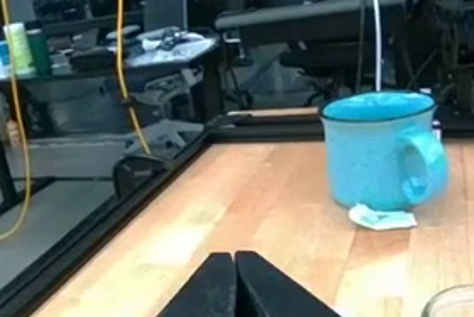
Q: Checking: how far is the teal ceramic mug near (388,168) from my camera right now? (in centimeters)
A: 50.4 cm
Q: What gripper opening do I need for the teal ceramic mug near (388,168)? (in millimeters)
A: 102 mm
